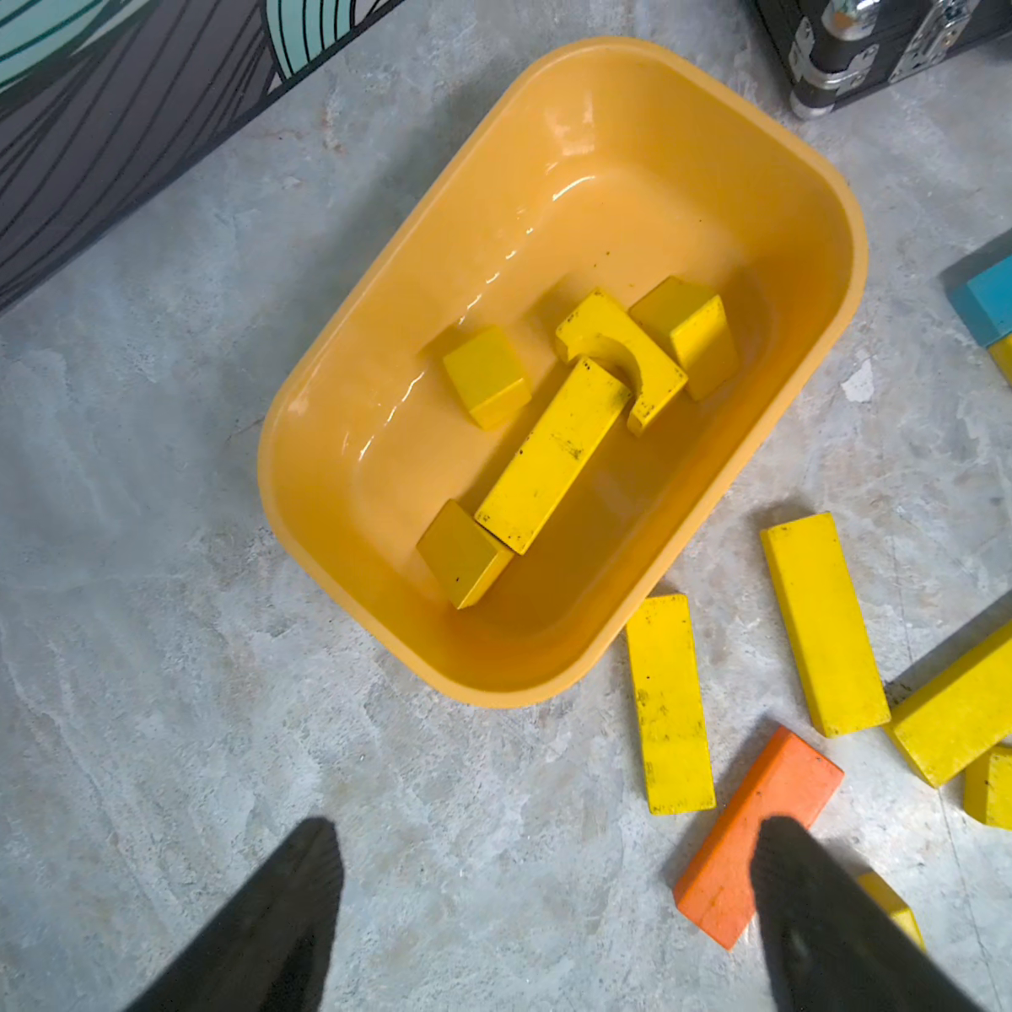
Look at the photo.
### If a list named the seemingly short yellow block @ <591, 398> as the bulky one and the orange-yellow tub @ <625, 177> as the compact one, would the list contain an error?
yes

### Lit by the same flash from equal distance, which of the orange-yellow tub @ <625, 177> or the seemingly short yellow block @ <591, 398> would block less of the light?
the seemingly short yellow block

